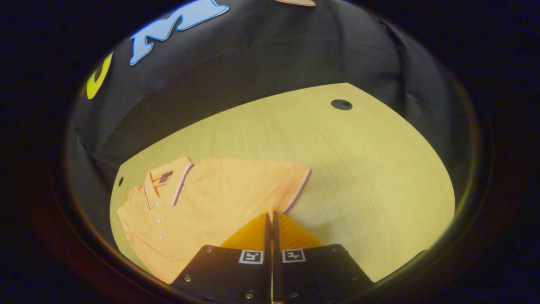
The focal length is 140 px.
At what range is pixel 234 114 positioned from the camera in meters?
0.356

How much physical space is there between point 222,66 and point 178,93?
15.6cm

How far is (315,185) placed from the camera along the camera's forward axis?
176 mm

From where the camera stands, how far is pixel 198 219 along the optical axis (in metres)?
0.166

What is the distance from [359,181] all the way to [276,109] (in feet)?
0.865

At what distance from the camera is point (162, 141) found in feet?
1.228

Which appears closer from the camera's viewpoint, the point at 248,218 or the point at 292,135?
the point at 248,218

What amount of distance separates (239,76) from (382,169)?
40.5 cm

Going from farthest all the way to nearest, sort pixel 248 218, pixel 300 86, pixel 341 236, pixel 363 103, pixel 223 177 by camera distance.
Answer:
pixel 300 86 > pixel 363 103 > pixel 223 177 > pixel 248 218 > pixel 341 236

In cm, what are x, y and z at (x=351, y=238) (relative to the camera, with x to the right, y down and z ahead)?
(10.0, 11.9, 11.1)

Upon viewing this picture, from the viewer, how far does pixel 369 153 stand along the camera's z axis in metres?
0.184

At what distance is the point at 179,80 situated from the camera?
10.66 inches

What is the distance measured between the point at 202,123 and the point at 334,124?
35.9 centimetres

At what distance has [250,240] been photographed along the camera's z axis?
84 millimetres

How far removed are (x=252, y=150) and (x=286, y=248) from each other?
195 mm

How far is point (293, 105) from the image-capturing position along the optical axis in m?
0.325

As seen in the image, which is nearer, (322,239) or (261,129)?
(322,239)

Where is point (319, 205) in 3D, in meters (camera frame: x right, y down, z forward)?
(0.064, 0.078, 0.154)

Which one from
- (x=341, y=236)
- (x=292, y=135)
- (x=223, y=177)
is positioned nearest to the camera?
(x=341, y=236)

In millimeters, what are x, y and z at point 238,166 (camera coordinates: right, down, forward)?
(-54, 28, 226)

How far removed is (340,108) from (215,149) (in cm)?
30.3

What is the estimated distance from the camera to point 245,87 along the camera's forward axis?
0.346 meters

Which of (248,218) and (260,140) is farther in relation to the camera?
(260,140)
